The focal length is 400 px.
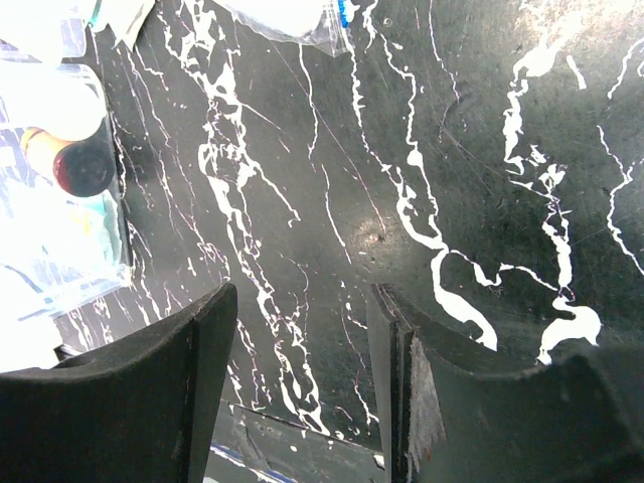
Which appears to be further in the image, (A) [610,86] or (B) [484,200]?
(B) [484,200]

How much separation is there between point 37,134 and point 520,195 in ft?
1.12

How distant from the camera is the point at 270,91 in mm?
207

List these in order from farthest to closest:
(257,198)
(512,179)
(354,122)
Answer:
1. (257,198)
2. (354,122)
3. (512,179)

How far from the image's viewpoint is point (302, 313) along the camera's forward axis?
25.1 centimetres

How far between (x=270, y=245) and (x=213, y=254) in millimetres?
64

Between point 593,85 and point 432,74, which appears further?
point 432,74

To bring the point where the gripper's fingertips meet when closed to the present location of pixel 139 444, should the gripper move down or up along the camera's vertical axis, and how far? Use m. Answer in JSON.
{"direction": "down", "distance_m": 0.016}

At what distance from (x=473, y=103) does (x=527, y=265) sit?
66mm

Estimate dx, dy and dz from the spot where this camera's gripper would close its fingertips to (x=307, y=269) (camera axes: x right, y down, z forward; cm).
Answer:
(-0.1, -0.3, 8.5)

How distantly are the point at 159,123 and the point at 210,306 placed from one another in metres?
0.21

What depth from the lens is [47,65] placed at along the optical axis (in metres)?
0.29

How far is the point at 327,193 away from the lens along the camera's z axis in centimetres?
20.6

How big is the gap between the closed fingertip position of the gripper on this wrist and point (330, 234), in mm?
70

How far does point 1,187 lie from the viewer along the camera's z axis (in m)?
0.35

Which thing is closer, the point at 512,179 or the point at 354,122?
the point at 512,179

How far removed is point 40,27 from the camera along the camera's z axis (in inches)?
11.31

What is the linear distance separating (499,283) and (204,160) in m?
0.19

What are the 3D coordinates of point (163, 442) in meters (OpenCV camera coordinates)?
(-0.030, 0.037, 0.075)

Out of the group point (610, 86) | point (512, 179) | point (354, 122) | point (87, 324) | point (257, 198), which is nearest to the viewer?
point (610, 86)

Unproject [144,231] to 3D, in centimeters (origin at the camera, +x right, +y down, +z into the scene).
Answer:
(-15.7, -1.2, 34.8)

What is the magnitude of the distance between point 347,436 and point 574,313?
0.568ft

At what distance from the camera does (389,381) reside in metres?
0.11

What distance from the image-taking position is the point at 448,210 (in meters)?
0.17

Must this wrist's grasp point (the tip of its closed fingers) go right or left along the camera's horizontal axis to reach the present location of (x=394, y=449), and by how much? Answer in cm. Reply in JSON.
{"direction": "right", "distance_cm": 2.6}

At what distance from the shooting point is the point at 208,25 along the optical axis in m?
0.22

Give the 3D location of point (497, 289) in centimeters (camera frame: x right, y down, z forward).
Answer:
(7.4, 1.9, 16.7)
